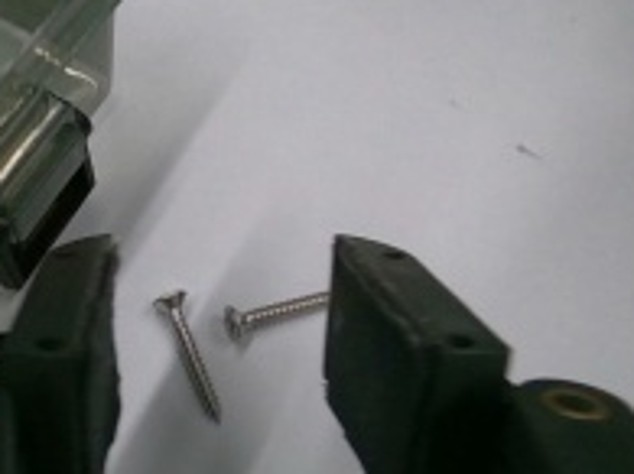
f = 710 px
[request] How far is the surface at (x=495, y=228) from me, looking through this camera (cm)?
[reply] 16 centimeters
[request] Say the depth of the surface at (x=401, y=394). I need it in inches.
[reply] 3 inches
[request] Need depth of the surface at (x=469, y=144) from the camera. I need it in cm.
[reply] 17 centimeters
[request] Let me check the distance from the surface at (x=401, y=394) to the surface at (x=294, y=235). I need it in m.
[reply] 0.07 meters
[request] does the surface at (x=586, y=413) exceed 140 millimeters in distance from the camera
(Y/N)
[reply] N
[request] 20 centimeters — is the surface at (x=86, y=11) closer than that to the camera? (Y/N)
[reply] Y
